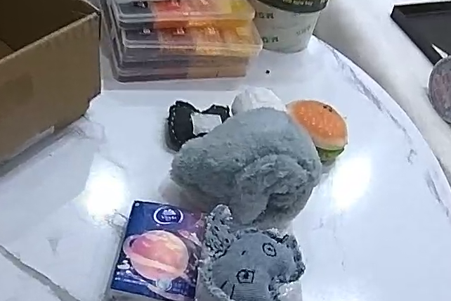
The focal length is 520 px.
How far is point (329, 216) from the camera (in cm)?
39.7
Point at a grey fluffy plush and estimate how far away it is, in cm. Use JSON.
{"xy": [258, 165], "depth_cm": 32.3}
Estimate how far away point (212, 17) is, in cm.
45.6
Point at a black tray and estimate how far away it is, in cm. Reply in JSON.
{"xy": [433, 26], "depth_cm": 111.5}
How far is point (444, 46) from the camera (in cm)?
106.7
